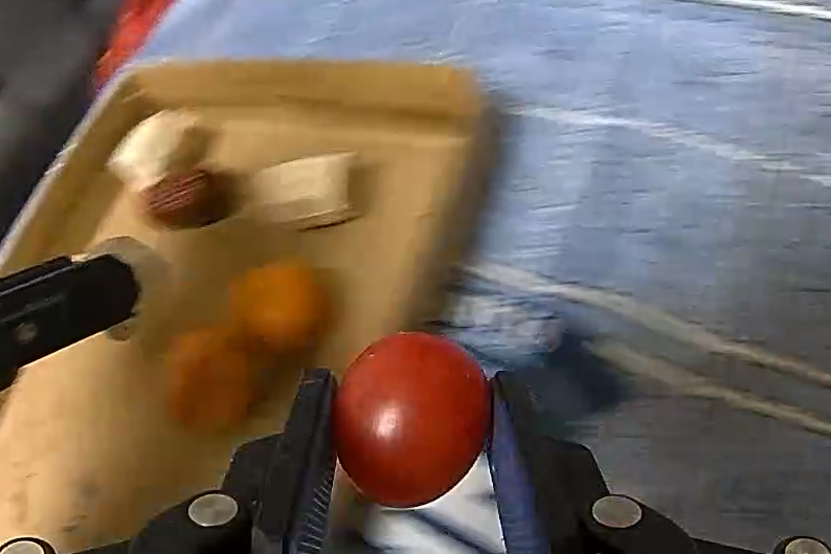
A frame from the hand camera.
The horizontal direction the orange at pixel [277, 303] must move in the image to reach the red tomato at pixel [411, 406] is right.
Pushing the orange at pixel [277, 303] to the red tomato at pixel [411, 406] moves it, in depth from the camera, closer
